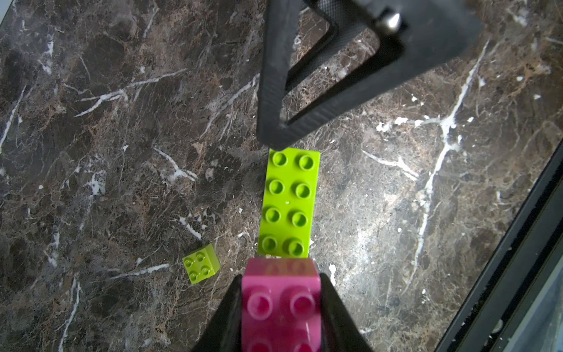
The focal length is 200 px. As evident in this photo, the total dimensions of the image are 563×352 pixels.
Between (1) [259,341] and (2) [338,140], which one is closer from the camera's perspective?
(1) [259,341]

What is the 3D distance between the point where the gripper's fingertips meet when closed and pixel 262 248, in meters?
0.024

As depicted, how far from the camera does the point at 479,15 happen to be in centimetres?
23.1

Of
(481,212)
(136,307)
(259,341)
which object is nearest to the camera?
(259,341)

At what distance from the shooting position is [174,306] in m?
0.256

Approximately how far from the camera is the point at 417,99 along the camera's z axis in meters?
0.235

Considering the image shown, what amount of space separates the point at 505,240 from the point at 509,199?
0.045 m

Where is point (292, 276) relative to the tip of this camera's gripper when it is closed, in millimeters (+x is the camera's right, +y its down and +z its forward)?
(6, -14, -22)

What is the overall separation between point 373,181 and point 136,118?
315mm

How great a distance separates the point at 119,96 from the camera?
267 mm

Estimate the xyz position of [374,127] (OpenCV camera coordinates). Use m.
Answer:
(0.118, -0.049, 0.239)

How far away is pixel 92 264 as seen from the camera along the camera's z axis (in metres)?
0.267

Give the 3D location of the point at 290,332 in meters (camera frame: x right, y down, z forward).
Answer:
(0.005, 0.053, 0.069)

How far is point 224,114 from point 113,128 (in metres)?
0.155

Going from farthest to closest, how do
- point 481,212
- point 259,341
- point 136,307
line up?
point 136,307, point 481,212, point 259,341

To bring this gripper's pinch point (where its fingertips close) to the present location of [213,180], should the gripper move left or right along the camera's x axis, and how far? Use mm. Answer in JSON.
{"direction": "left", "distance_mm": 82}

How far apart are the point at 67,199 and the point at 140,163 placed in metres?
0.116

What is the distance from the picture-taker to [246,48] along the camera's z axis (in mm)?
254

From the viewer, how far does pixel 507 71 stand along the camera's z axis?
22.7 cm

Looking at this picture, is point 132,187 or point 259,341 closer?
point 259,341

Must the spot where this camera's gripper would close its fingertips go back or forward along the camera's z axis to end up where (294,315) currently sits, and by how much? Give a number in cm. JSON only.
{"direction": "back", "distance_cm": 2.6}

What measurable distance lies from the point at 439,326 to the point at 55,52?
598 mm

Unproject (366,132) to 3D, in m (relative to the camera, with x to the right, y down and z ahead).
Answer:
(0.109, -0.043, 0.239)

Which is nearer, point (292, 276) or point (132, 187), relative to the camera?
point (292, 276)

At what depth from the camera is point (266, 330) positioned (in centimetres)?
6.9

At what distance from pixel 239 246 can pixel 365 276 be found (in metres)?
0.157

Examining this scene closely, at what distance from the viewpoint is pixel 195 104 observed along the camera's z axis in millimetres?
258
